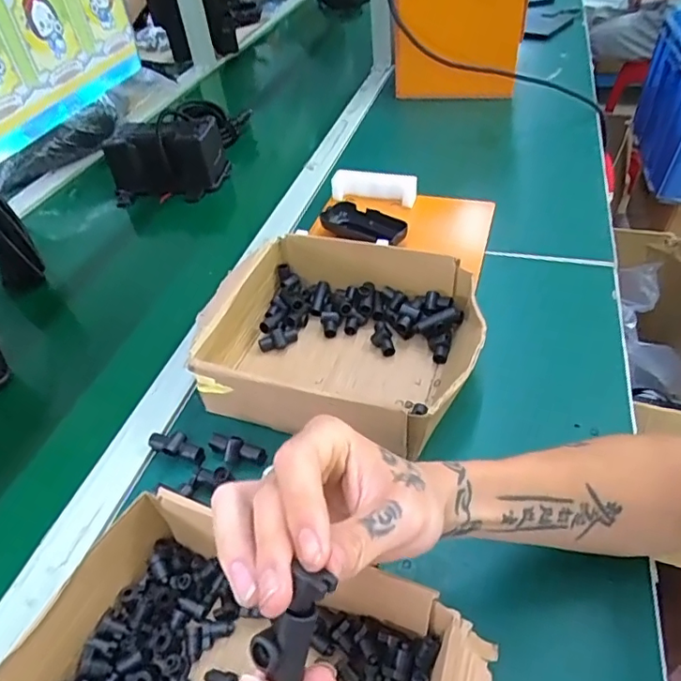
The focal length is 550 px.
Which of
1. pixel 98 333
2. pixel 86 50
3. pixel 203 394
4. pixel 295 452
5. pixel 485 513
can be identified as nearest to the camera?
pixel 295 452

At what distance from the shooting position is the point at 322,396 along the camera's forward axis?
423mm

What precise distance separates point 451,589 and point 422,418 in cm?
12.1

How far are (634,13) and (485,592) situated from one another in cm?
171.4

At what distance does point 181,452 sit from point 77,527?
9.6 cm

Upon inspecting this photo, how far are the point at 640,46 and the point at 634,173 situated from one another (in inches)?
14.27

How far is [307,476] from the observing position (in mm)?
211

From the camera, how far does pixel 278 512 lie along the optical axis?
8.07 inches

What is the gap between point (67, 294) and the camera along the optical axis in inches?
42.42

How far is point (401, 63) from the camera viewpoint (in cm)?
101.3

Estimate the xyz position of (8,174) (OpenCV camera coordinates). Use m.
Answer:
(-0.537, -0.268, 0.884)

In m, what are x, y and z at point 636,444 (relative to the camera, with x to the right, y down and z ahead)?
(0.197, 0.069, 0.363)

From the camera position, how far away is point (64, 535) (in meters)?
0.433

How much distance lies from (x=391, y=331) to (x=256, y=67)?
1565 mm

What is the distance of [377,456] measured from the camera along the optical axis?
10.24 inches

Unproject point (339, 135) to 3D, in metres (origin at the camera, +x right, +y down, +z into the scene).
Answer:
(-0.002, -0.337, 0.898)

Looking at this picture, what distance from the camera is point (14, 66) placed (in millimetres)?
354

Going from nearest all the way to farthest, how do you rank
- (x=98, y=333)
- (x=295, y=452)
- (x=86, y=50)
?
(x=295, y=452) → (x=86, y=50) → (x=98, y=333)

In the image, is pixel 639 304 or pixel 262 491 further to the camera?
pixel 639 304

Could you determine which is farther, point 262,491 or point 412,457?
point 412,457

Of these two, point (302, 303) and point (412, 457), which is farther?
point (302, 303)

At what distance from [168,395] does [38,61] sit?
0.912ft

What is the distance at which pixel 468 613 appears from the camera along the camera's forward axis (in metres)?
0.378
